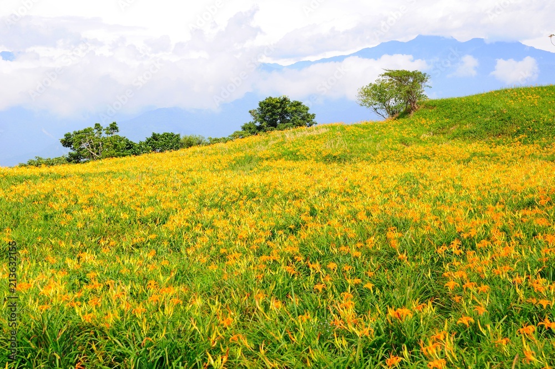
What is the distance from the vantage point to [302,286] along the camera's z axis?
11.5ft

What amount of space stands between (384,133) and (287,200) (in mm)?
15922

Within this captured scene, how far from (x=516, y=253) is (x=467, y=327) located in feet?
4.74

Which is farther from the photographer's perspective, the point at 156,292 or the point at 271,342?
the point at 156,292

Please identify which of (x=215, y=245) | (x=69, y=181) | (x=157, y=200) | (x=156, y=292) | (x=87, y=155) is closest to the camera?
(x=156, y=292)

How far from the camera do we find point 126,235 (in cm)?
567

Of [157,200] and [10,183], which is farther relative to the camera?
[10,183]

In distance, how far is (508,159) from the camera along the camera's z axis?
13289mm

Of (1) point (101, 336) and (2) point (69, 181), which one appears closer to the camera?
(1) point (101, 336)

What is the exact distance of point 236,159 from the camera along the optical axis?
52.6 ft

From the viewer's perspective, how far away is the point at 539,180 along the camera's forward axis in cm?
667

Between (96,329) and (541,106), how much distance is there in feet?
91.1

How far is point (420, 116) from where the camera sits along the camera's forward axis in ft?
79.3

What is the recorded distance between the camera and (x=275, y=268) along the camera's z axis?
3916mm

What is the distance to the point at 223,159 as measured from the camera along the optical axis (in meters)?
15.8

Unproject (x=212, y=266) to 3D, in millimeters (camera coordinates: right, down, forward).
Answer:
(-855, 1073, 3957)

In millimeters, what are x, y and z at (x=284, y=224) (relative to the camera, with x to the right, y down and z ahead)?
(140, 753, 5645)

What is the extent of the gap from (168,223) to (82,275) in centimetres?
233

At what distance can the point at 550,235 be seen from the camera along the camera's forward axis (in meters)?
3.57

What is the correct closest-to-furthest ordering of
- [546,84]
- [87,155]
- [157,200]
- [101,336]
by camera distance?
[101,336], [157,200], [546,84], [87,155]

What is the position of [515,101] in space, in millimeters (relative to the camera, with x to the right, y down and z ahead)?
(17771, -6144, 22500)

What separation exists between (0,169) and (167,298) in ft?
46.7

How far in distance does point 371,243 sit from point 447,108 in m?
24.5
